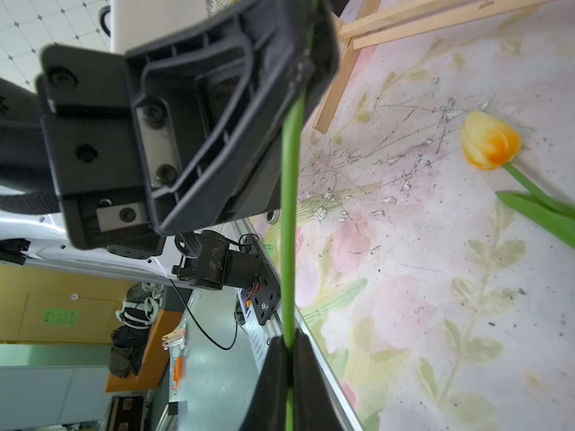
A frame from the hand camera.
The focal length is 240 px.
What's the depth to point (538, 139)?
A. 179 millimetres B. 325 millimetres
A. 179 millimetres
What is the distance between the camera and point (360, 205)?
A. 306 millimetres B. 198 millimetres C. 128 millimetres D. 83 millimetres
A. 306 millimetres
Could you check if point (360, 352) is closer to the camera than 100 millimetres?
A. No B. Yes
A. No
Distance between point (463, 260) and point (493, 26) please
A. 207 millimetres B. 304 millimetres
A. 207 millimetres
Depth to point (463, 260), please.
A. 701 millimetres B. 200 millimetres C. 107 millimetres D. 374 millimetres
B. 200 millimetres
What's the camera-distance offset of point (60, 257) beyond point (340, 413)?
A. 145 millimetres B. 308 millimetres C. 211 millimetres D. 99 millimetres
D. 99 millimetres
